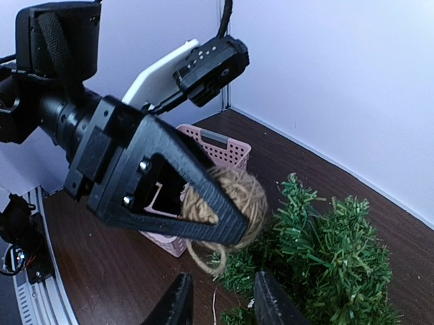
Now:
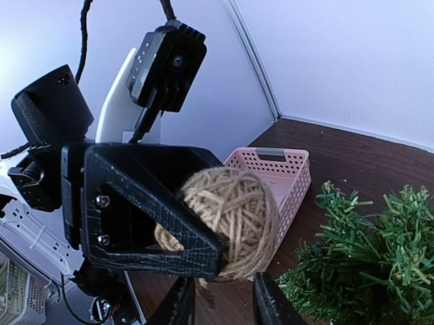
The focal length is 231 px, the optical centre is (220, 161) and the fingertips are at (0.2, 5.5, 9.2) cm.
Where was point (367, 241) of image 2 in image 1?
[314, 230]
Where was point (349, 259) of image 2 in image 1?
[294, 243]
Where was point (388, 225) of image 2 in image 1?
[329, 223]
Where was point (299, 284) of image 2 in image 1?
[241, 260]
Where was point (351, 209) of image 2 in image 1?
[309, 200]
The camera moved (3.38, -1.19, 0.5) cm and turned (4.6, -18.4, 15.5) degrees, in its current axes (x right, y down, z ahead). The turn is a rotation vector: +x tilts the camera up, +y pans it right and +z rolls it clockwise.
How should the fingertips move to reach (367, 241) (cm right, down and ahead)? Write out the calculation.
Same point in image 1: (314, 230)
Lens distortion: too large to triangulate
Estimated depth ≈ 10.7 cm
Right of the camera ≈ 8.4 cm
Down from the camera ≈ 4.6 cm
Offset = (right, down, depth) − fingertips = (8.4, 4.6, 10.7) − (0.2, 5.5, 9.2) = (8.2, -0.9, 1.5) cm
If I closed now, would that point be between the fingertips? no
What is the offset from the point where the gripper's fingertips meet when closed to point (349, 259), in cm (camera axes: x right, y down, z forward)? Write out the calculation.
Same point in image 1: (294, 243)
Lens distortion: too large to triangulate
Estimated depth ≈ 11.5 cm
Right of the camera ≈ 7.8 cm
Down from the camera ≈ 6.0 cm
Offset = (right, down, depth) − fingertips = (7.8, 6.0, 11.5) − (0.2, 5.5, 9.2) = (7.6, 0.5, 2.3) cm
If I closed now, would that point be between the fingertips? no
